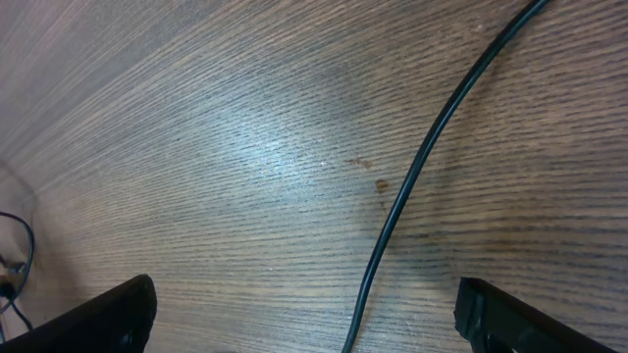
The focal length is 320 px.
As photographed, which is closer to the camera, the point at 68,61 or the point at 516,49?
the point at 516,49

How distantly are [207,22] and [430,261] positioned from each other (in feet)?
0.503

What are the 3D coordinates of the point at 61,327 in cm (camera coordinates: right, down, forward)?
(-4.9, 3.0, 6.2)

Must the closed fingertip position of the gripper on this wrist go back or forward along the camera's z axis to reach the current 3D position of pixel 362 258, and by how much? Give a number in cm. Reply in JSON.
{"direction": "forward", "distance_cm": 4.0}

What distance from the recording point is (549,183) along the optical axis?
0.322 feet

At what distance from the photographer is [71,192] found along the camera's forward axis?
0.266 m

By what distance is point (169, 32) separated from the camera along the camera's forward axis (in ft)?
0.580

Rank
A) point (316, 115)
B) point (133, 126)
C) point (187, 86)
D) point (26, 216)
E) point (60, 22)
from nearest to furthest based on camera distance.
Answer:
point (316, 115)
point (187, 86)
point (133, 126)
point (60, 22)
point (26, 216)

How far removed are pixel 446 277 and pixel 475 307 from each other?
0.030 meters

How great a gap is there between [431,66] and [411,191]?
0.046 meters

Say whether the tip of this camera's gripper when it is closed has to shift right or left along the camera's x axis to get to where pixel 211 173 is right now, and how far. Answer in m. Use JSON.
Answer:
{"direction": "left", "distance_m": 0.054}

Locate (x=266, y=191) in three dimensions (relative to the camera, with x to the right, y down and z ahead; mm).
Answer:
(-22, 8, 157)

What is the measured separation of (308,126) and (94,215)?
8.28 inches

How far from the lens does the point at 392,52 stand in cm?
11.7

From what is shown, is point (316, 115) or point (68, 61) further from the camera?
point (68, 61)

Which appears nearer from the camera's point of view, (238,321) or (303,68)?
(303,68)

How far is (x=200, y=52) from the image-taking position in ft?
0.547

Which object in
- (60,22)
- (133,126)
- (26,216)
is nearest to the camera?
(133,126)

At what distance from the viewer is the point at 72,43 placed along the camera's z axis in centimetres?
23.1

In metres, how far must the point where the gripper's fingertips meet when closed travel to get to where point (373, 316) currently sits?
0.056

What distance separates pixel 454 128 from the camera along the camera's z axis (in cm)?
11.0

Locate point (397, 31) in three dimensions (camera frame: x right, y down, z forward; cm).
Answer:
(3.2, -5.2, 11.5)

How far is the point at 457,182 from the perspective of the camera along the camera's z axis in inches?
4.40

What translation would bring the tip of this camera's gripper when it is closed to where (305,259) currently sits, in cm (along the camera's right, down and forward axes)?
(-0.2, 0.5, 5.6)

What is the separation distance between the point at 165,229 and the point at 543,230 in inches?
7.81

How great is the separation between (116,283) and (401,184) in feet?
0.791

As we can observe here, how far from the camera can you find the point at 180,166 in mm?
188
